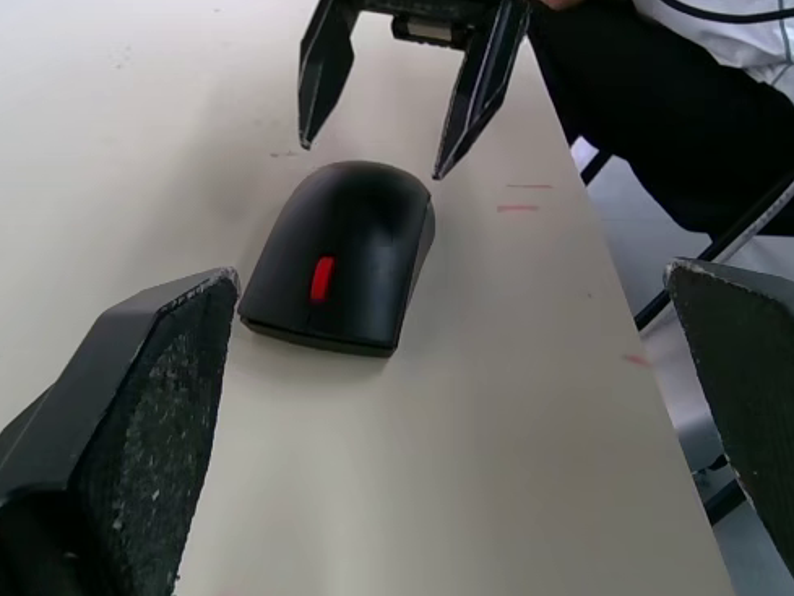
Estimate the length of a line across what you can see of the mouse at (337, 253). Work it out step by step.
Actual span ~ 6.1 cm
Edge pixels: (271, 231), (416, 280)
Span in the image = sqrt((416 - 271)**2 + (280 - 231)**2) = 153 px
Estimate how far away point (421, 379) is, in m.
0.223
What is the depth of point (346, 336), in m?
0.213
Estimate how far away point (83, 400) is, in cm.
6.2
